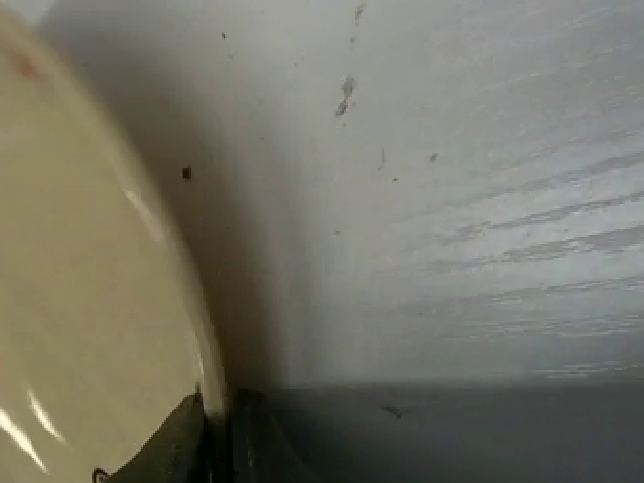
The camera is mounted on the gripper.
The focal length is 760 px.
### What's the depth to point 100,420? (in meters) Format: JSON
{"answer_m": 0.181}

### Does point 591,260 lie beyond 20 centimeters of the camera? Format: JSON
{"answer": false}

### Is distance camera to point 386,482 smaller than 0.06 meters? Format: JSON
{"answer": false}

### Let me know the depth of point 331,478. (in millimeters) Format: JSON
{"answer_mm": 96}

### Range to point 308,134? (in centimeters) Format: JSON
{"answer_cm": 12.8}

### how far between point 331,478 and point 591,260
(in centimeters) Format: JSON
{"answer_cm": 4.2}

